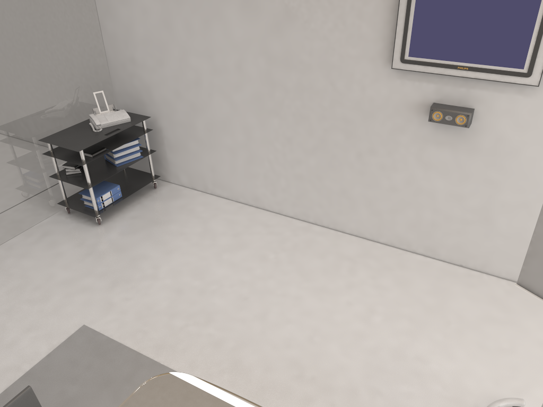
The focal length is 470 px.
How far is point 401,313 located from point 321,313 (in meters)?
0.63

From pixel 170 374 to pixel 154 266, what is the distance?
198cm

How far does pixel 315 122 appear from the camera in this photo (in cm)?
421

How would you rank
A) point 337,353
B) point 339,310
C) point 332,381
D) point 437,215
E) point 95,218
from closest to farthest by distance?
point 332,381, point 337,353, point 339,310, point 437,215, point 95,218

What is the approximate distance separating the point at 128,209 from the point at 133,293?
1390 millimetres

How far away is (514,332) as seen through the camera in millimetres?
3493

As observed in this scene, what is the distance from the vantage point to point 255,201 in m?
5.03

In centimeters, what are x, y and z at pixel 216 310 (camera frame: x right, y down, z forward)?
(-44, 85, 375)

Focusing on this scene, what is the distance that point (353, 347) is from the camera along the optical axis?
3396 mm

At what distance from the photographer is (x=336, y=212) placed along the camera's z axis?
15.0ft

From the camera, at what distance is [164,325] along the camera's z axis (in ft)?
11.9

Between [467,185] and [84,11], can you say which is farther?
[84,11]

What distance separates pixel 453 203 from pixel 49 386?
10.9 feet

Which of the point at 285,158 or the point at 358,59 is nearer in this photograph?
the point at 358,59

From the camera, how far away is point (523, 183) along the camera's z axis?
356 centimetres

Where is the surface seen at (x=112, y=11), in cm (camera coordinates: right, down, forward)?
(-162, -195, 479)

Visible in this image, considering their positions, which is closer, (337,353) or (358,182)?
(337,353)

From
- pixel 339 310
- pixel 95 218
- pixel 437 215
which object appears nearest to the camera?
pixel 339 310

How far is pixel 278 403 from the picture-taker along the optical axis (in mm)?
3020

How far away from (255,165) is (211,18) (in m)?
1.44

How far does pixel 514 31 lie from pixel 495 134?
0.75 metres

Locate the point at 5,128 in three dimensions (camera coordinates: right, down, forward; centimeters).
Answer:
(-244, -69, 431)

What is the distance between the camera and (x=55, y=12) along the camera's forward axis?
14.7 feet
